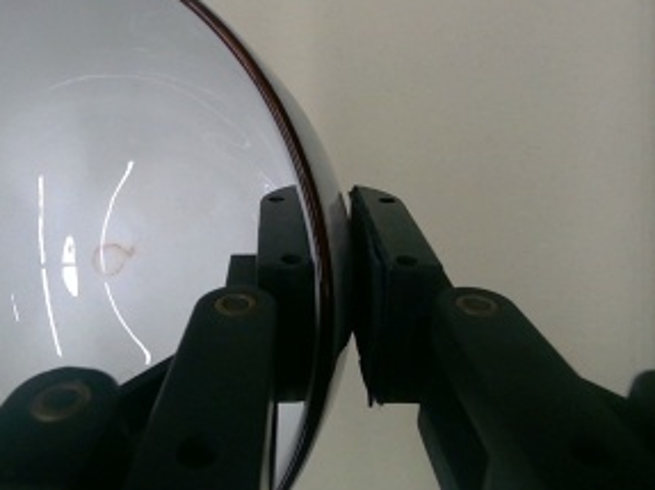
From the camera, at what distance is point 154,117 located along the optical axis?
128mm

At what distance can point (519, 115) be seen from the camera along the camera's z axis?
0.248 m

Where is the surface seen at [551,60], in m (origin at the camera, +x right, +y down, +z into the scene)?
(0.106, -0.088, 0.243)

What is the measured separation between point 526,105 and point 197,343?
22.7 centimetres

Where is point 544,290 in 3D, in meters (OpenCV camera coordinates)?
(0.108, 0.023, 0.254)

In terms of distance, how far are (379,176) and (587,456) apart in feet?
0.709

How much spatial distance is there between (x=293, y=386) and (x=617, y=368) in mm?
227

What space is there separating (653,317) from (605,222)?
52 mm

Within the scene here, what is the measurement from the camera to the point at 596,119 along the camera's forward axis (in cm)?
24.2

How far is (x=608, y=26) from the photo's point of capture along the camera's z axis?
0.237 metres

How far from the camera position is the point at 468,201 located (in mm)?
256

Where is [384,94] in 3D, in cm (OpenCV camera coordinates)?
(2.9, -7.7, 25.7)

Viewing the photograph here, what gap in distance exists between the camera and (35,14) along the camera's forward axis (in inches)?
4.42

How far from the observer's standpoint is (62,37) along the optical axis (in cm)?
11.6

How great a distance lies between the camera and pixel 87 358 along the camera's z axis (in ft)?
0.510

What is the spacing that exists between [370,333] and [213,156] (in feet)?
0.227

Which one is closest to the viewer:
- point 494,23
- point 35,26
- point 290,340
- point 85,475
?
point 85,475

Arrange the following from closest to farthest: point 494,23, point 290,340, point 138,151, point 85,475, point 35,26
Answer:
point 85,475
point 290,340
point 35,26
point 138,151
point 494,23

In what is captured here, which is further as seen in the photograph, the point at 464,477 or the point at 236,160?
the point at 236,160

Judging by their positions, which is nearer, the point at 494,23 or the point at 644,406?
the point at 644,406

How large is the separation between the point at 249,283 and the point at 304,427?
0.027 m

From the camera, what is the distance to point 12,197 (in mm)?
146
